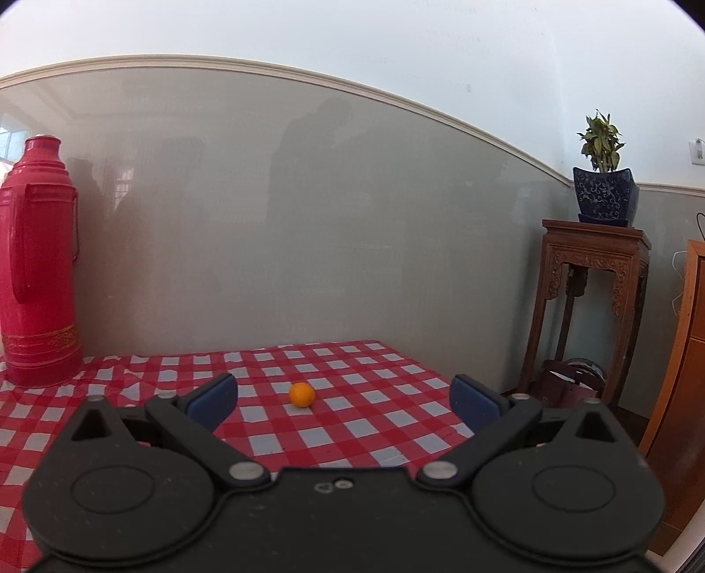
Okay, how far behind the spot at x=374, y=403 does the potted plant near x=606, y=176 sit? 21.3 centimetres
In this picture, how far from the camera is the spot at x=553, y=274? 77.5 centimetres
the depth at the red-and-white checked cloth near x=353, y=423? 36.5 centimetres
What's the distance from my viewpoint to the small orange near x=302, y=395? 38.6 centimetres
